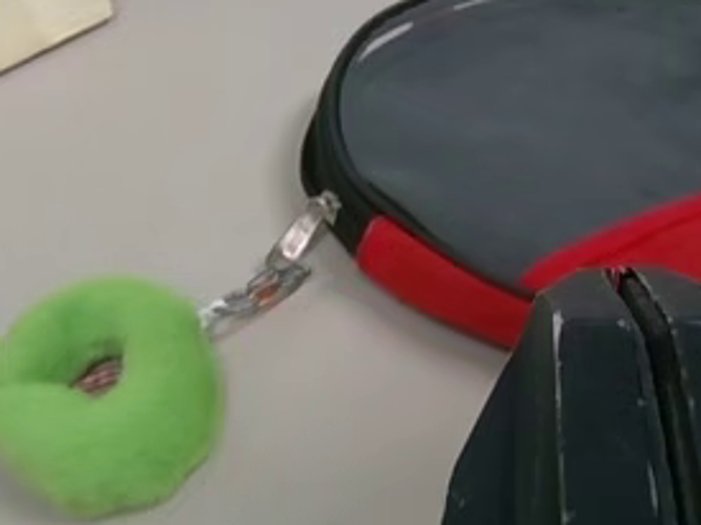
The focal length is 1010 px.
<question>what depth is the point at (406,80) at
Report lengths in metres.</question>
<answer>0.340 m</answer>
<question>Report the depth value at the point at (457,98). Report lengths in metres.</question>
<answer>0.329 m</answer>
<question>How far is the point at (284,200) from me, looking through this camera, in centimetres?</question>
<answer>34.7 cm</answer>
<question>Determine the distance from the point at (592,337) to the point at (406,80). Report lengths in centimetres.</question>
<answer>27.4 cm</answer>
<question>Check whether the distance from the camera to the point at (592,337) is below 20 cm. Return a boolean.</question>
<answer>true</answer>
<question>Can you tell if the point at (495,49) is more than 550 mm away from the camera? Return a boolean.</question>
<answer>false</answer>
